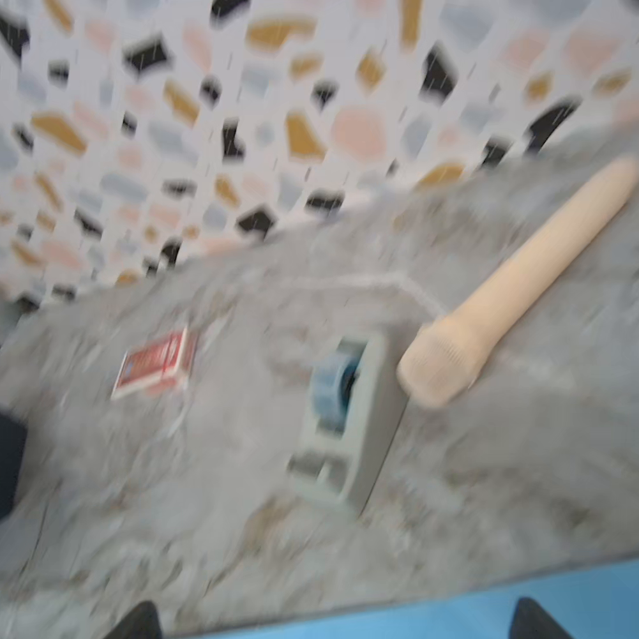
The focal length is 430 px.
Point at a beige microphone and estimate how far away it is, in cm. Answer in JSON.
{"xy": [441, 363], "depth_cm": 27.3}
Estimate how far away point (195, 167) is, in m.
0.52
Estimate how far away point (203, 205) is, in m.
0.56
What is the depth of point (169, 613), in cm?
30.6
